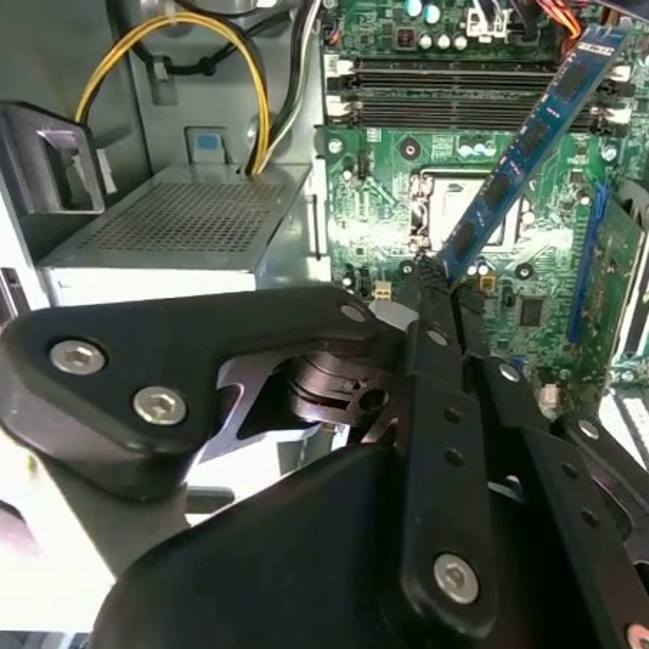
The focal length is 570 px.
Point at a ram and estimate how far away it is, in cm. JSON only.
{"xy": [527, 143], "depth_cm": 16.0}
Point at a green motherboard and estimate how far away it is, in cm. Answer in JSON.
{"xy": [542, 285], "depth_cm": 36.7}
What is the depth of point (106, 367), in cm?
7.4
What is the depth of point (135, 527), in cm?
6.9
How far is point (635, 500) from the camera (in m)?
0.102
